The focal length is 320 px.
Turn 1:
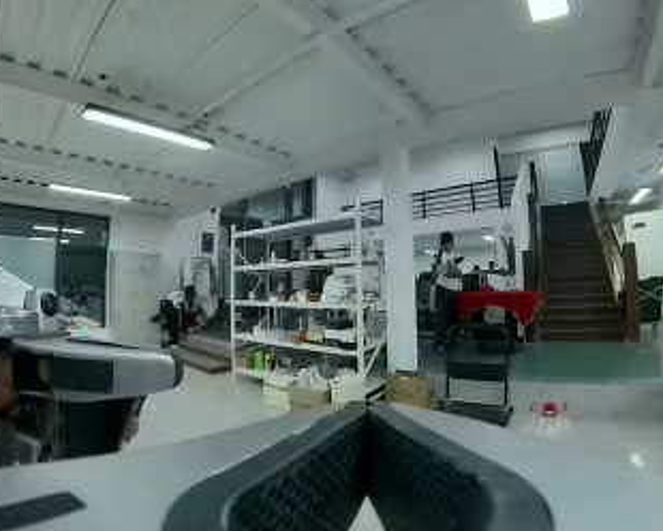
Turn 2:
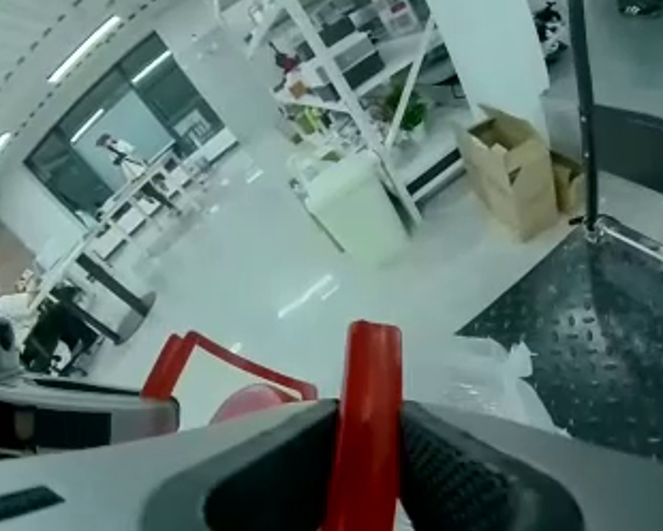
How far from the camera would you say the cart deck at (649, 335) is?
roughly 0.44 m
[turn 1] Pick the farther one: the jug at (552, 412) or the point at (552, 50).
the point at (552, 50)
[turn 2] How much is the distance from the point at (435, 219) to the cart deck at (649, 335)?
roughly 0.94 m
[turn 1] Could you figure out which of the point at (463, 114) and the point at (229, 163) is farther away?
the point at (229, 163)
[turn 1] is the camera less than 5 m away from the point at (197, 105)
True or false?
true
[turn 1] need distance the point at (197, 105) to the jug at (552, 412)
roughly 3.56 m
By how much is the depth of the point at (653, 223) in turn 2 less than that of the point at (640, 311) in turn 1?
2.34 m
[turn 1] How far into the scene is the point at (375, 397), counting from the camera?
roughly 2.96 m
